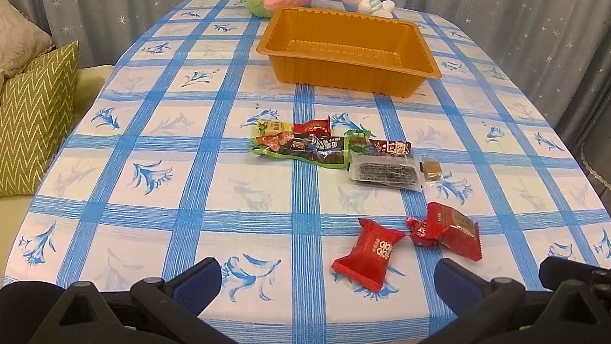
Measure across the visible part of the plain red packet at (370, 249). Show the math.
Actual span ≈ 5.6 cm
Edge pixels: (353, 281), (383, 227)
Apparent span = √((383 - 353)² + (281 - 227)²) = 62 px
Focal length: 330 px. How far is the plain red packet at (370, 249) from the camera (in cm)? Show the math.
Distance = focal length × actual span / apparent span = 330 × 5.6 / 62 = 29.8 cm
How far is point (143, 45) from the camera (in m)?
0.559
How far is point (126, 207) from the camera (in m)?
0.302
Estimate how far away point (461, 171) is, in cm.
40.0
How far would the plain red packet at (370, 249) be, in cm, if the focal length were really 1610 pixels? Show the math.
Distance = focal length × actual span / apparent span = 1610 × 5.6 / 62 = 145.4 cm
